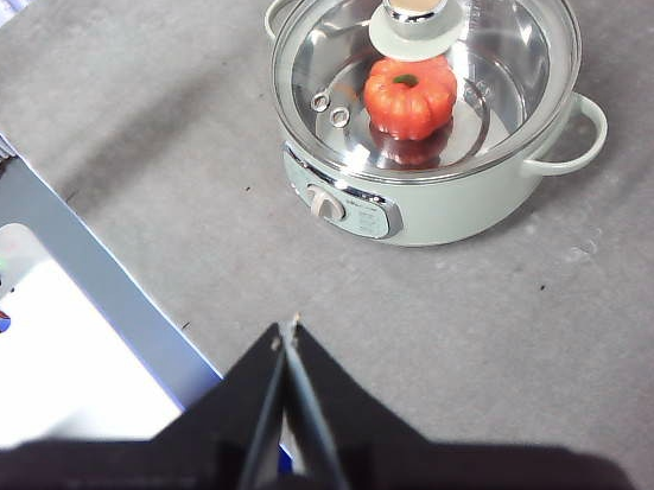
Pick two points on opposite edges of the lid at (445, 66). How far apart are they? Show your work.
Real size ~ 23.5 cm
Edges: (273, 66), (578, 66)
Apparent size = 578 - 273 = 305 px
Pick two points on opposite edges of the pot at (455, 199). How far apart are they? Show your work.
Real size ~ 23.0 cm
Edges: (284, 135), (581, 47)
Apparent size = sqrt((581 - 284)**2 + (135 - 47)**2) = 310 px
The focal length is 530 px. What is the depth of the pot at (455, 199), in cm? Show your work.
Depth = focal length * real size / apparent size = 530 * 23.0 / 310 = 39.3 cm
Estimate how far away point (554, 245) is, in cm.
48.0
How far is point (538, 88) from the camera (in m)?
0.43
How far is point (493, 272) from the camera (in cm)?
48.1
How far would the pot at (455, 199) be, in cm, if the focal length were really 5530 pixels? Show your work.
Depth = focal length * real size / apparent size = 5530 * 23.0 / 310 = 410.3 cm
